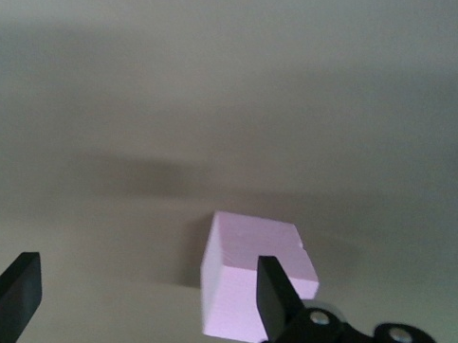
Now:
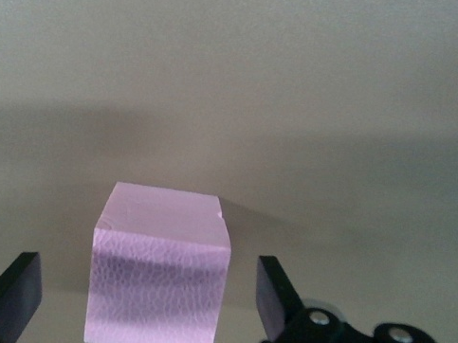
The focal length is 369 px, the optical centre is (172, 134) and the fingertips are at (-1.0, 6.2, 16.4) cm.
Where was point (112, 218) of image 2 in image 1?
[229, 254]
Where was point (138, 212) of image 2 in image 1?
[245, 247]
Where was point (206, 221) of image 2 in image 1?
[294, 253]
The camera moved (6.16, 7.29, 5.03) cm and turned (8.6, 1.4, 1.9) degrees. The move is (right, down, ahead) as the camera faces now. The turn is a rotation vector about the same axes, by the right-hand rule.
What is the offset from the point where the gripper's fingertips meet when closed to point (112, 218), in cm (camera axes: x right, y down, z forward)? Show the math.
In image 1: (229, 254)
Lens distortion: small
With the camera's turn undone = (229, 254) rotated by (-8.6, -1.4, -1.9) degrees = (228, 316)
Shift in x = 228 - 112 = 116 px
Pixels from centre = 228 - 172 = 56 px
Depth = (focal length × move right - pixels from centre × move ahead) / shift = (369 × 6.16 - 56 × 5.03) / 116 = (2273.04 - 281.68) / 116 = 1991.36 / 116 = 17.2 cm
Right of the camera = (x - centre x) × depth / focal length = (112 - 172) × 17.2 / 369 = -2.8 cm
Down from the camera = (y - centre y) × depth / focal length = (218 - 134) × 17.2 / 369 = 3.9 cm
Offset = (right, down, depth) - fingertips = (-2.8, 3.9, 17.2) - (-1.0, 6.2, 16.4) = (-1.8, -2.3, 0.8) cm
Between the fingers? no
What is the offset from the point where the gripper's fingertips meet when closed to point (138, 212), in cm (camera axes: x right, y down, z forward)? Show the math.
In image 1: (245, 247)
Lens distortion: small
With the camera's turn undone = (245, 247) rotated by (-8.6, -1.4, -1.9) degrees = (245, 308)
Shift in x = 245 - 138 = 107 px
Pixels from centre = 245 - 172 = 73 px
Depth = (focal length × move right - pixels from centre × move ahead) / shift = (369 × 6.16 - 73 × 5.03) / 107 = (2273.04 - 367.19) / 107 = 1905.85 / 107 = 17.8 cm
Right of the camera = (x - centre x) × depth / focal length = (138 - 172) × 17.8 / 369 = -1.6 cm
Down from the camera = (y - centre y) × depth / focal length = (212 - 134) × 17.8 / 369 = 3.8 cm
Offset = (right, down, depth) - fingertips = (-1.6, 3.8, 17.8) - (-1.0, 6.2, 16.4) = (-0.6, -2.4, 1.4) cm
Between the fingers? no
